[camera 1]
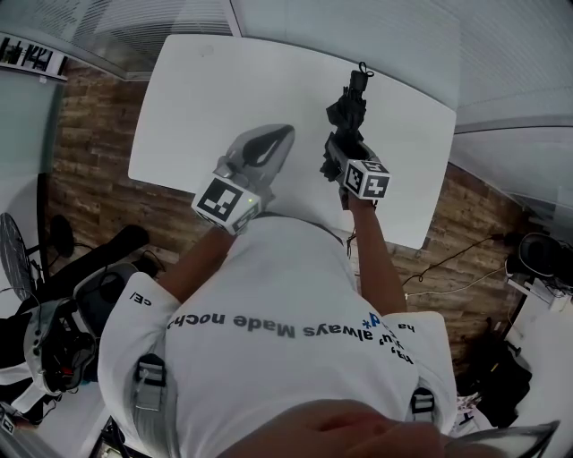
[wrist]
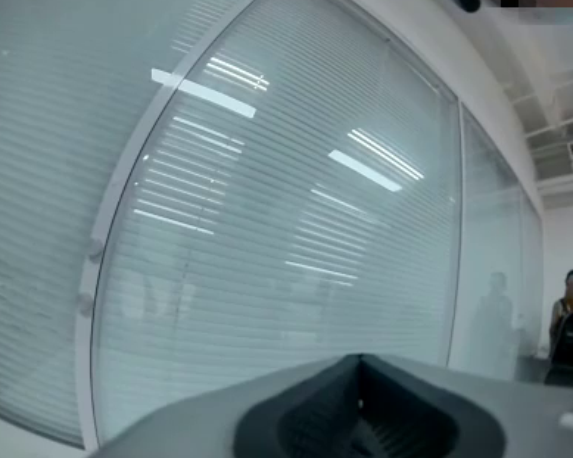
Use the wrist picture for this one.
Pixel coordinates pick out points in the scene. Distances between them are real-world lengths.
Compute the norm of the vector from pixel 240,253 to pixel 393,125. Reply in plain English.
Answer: They're about 88.8 centimeters apart.
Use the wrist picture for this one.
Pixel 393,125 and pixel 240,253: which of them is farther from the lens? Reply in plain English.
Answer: That would be pixel 393,125.
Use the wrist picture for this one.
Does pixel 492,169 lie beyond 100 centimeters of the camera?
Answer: Yes
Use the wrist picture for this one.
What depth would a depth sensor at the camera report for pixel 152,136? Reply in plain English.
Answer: It's about 56.6 centimeters away.
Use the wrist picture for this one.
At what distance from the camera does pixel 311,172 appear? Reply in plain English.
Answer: Somewhere near 72.9 centimeters.
